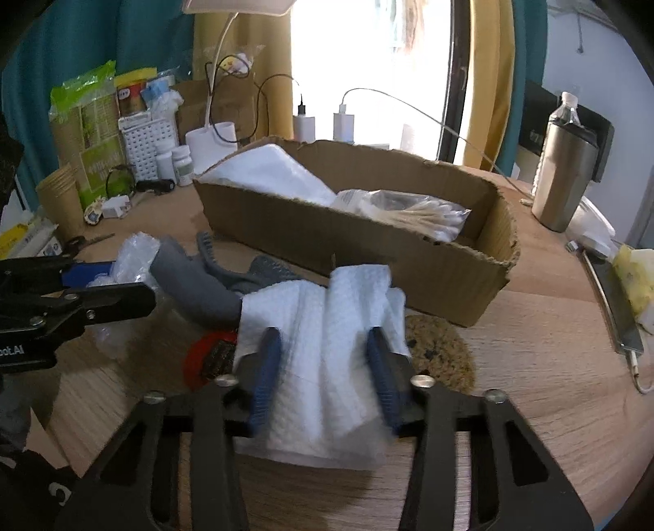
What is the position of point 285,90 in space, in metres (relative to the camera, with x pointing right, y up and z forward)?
(-0.086, 0.406, 0.469)

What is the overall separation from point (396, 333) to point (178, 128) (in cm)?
51.0

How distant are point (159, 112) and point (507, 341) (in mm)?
536

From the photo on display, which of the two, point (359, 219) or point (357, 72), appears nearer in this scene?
point (359, 219)

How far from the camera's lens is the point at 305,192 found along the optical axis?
7.39 inches

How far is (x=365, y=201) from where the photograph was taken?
0.158 m

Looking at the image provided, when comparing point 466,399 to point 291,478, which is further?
point 291,478

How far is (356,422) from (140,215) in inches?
14.33

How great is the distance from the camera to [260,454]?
0.080 meters

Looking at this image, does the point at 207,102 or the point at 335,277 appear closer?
the point at 335,277

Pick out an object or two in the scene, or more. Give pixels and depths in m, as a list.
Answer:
- white paper towel [323, 339]: 0.115 m
- cardboard box [368, 249]: 0.151 m
- white sheet [270, 172]: 0.163 m
- grey gloves [204, 282]: 0.126 m

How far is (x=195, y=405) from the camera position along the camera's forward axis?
63 mm

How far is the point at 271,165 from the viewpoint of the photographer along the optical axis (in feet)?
0.536

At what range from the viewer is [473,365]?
0.112 m

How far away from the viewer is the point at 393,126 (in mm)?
1534

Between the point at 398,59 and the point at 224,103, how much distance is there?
1.396 m

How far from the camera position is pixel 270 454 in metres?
0.079

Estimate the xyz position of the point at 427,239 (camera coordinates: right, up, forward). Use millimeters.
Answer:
(54, 15, 123)
